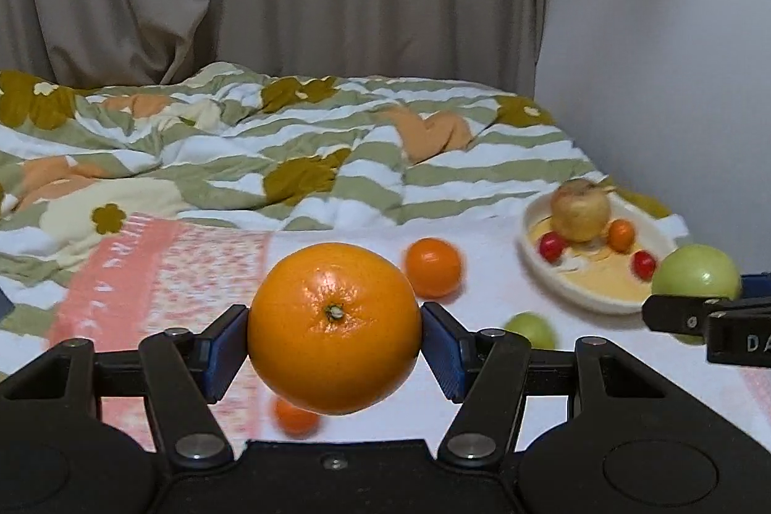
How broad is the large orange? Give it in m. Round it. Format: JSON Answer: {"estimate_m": 0.05}
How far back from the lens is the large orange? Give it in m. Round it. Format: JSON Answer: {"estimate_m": 0.12}
